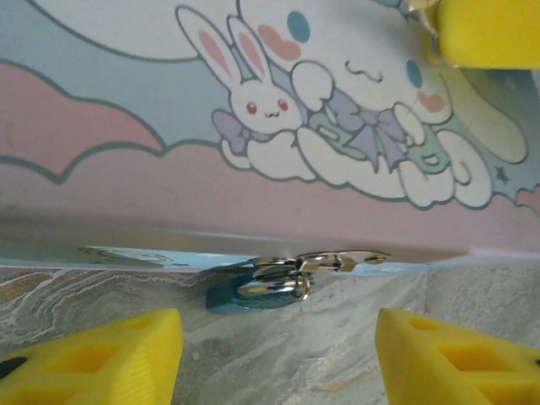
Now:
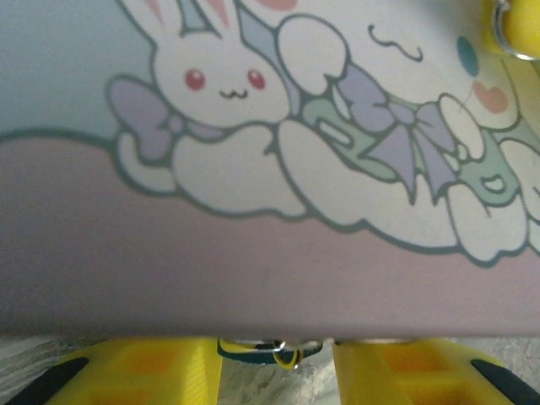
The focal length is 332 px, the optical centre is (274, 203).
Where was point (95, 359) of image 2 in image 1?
on the gripper
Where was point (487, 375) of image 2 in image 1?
on the gripper
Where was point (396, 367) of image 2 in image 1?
on the gripper
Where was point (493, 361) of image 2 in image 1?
on the gripper
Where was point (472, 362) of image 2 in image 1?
on the gripper
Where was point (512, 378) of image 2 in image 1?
on the gripper
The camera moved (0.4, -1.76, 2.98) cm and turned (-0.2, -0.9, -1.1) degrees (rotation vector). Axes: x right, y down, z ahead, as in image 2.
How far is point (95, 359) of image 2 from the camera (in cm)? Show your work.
Match in image 1: it moves with the camera, so can't triangulate
Estimated depth ≈ 6.3 cm
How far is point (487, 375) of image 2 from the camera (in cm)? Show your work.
Match in image 1: it moves with the camera, so can't triangulate
Estimated depth ≈ 5.8 cm
